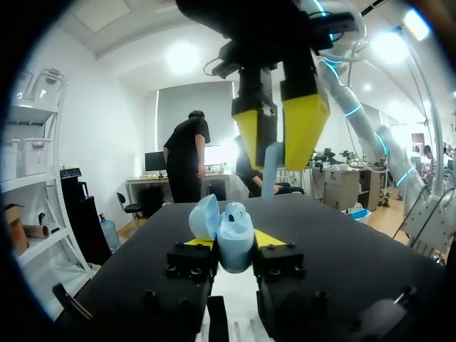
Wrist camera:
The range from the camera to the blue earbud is 76 millimetres.
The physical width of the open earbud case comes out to 24 millimetres.
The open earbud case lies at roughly 92 millimetres from the camera.
